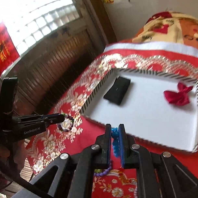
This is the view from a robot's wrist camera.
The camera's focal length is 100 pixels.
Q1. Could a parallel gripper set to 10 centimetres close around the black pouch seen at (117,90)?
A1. Yes

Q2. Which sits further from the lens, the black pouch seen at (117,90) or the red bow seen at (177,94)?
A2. The black pouch

